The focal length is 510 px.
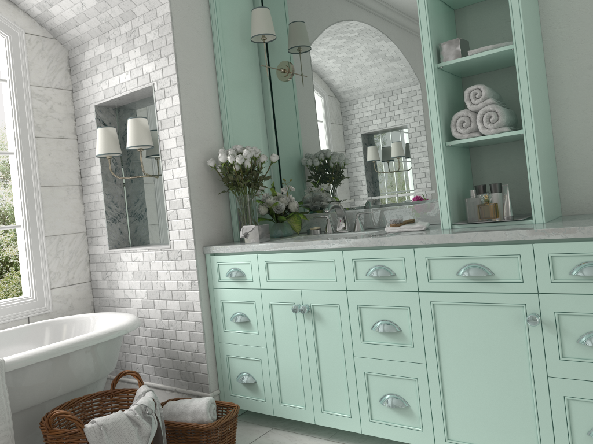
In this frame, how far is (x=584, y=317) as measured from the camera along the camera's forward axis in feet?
6.78

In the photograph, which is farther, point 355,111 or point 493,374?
point 355,111

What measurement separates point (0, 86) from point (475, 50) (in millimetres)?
8396

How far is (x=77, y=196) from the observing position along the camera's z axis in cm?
397

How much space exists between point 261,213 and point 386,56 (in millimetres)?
1317

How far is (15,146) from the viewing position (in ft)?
11.9

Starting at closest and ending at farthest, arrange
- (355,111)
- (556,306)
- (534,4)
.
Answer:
(556,306) < (534,4) < (355,111)

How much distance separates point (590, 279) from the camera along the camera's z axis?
6.71 feet

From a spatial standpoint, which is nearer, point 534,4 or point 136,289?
point 534,4

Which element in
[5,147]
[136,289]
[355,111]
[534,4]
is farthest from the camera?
[5,147]

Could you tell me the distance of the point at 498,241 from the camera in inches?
89.9

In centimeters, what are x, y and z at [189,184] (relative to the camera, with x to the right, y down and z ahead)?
(-69, -10, 330)

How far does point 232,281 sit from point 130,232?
1189 millimetres

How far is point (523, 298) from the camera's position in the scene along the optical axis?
2194 millimetres

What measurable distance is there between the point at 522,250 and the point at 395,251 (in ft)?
1.94

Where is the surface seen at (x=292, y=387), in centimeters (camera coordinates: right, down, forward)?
(-2, 109, 297)

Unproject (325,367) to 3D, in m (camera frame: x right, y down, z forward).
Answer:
(0.16, 0.93, 2.83)

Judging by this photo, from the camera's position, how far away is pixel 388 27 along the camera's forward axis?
3269mm

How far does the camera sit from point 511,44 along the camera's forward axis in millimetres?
2473

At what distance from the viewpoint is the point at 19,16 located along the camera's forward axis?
3.74 metres

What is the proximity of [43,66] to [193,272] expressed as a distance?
2.00 metres

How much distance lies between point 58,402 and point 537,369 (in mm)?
2378

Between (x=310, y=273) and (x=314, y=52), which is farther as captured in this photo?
(x=314, y=52)
